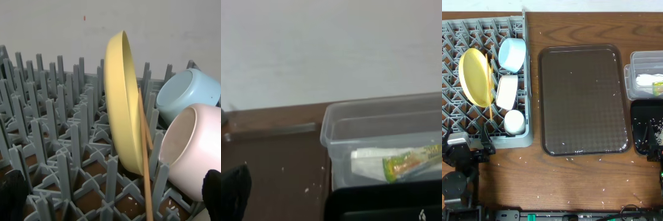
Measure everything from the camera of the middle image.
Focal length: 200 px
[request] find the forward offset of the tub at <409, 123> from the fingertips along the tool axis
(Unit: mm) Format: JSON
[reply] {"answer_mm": 283}
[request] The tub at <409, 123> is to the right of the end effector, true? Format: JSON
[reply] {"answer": true}
